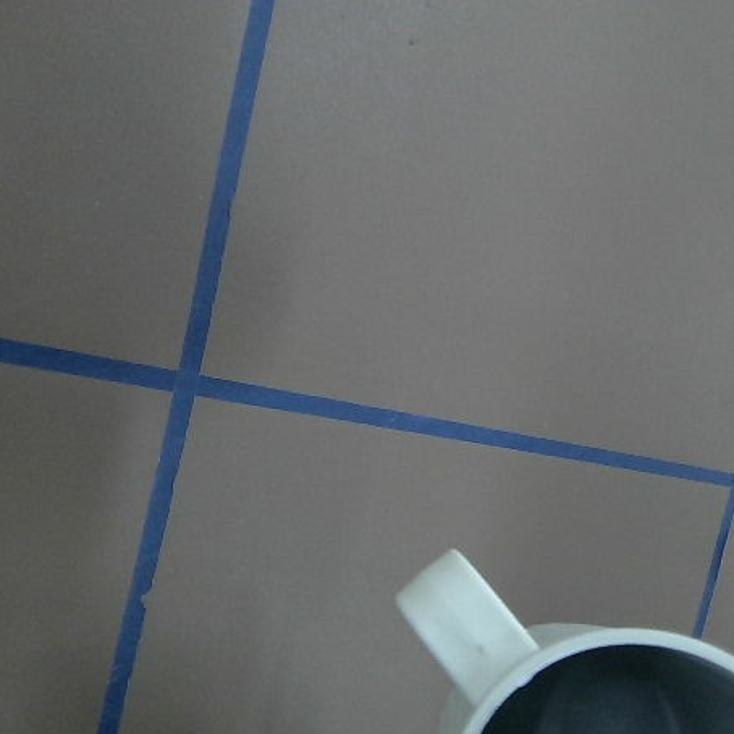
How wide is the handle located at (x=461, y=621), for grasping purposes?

2.0 centimeters.

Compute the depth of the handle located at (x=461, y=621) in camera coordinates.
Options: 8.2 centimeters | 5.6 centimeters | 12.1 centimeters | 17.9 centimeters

17.9 centimeters

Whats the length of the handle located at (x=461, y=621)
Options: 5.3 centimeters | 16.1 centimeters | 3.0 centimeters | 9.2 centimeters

3.0 centimeters

